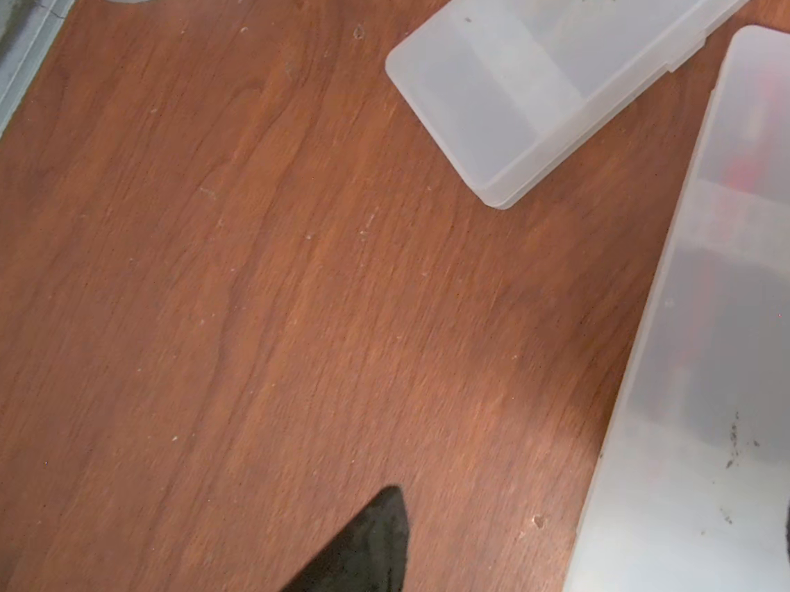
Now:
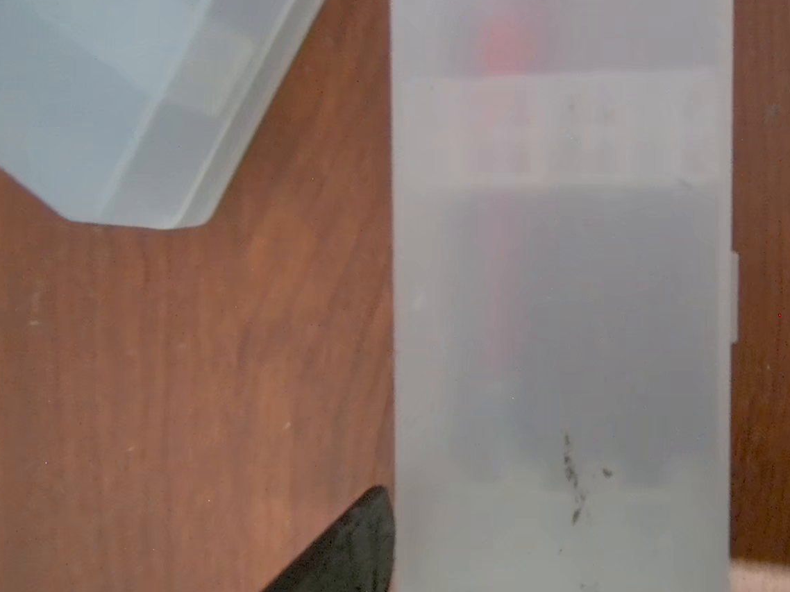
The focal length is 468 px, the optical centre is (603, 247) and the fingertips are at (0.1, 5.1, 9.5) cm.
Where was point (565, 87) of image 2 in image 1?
[780, 211]
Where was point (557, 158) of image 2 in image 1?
[767, 249]
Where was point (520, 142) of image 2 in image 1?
[748, 233]
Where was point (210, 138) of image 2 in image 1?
[542, 165]
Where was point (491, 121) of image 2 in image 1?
[734, 216]
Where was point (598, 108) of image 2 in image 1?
out of view
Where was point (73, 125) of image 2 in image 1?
[482, 135]
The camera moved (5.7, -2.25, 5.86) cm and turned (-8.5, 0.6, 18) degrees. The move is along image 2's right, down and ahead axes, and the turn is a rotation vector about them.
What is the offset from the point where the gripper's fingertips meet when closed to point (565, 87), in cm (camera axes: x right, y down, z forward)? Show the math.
Same point in image 1: (780, 211)
Lens distortion: small
Corrected for the turn = (780, 211) rotated by (8.5, -0.6, -18) degrees = (749, 87)
Disparity in x = 749 − 565 = 184 px
Pixels from centre = 749 − 603 = 146 px
Depth = (focal length × move right − pixels from centre × move ahead) / disparity = (468 × 5.7 − 146 × 5.86) / 184 = (2667.6 − 855.56) / 184 = 1812.04 / 184 = 9.8 cm
Right of the camera ≈ -0.8 cm
Down from the camera ≈ -3.1 cm
From the fingertips = (right, down, depth) − fingertips = (-0.8, -3.1, 9.8) − (0.1, 5.1, 9.5) = (-0.9, -8.2, 0.3) cm
Between the fingers? no
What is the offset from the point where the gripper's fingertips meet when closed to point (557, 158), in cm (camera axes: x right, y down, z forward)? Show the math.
Same point in image 1: (767, 249)
Lens distortion: small
Corrected for the turn = (767, 249) rotated by (8.5, -0.6, -18) degrees = (746, 129)
Disparity in x = 746 − 557 = 189 px
Pixels from centre = 746 − 603 = 143 px
Depth = (focal length × move right − pixels from centre × move ahead) / disparity = (468 × 5.7 − 143 × 5.86) / 189 = (2667.6 − 837.98) / 189 = 1829.62 / 189 = 9.7 cm
Right of the camera = (x − centre x) × depth / focal length = (557 − 603) × 9.7 / 468 = -1.0 cm
Down from the camera = (y − centre y) × depth / focal length = (158 − 247) × 9.7 / 468 = -1.8 cm
From the fingertips = (right, down, depth) − fingertips = (-1.0, -1.8, 9.7) − (0.1, 5.1, 9.5) = (-1.1, -6.9, 0.2) cm
Between the fingers? no
